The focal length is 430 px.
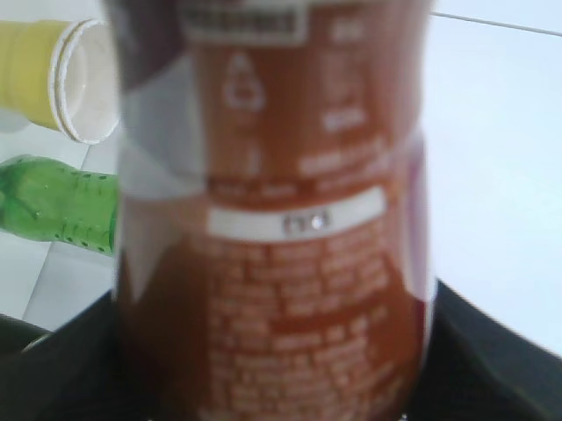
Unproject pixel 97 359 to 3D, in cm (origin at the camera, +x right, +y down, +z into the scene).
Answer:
(-3.0, 2.7, 7.1)

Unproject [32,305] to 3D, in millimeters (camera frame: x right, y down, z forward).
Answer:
(-211, 94, 366)

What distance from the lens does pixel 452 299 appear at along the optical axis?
3.60 inches

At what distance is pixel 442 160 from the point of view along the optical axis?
0.451 m

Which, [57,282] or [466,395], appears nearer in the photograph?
[466,395]

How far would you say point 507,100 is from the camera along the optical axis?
0.454m

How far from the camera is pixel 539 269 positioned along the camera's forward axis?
0.451 m

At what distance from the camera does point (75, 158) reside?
359 millimetres

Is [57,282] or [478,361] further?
[57,282]

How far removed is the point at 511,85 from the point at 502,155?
0.244 ft

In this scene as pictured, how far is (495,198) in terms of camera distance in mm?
454

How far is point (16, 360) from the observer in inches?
2.78

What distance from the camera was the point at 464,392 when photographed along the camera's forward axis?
7.2 cm

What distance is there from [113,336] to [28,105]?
0.202m

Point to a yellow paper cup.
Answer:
(61, 79)

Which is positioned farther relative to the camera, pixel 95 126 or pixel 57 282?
pixel 57 282

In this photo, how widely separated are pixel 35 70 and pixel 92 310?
19.0cm

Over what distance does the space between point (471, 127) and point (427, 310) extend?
412mm
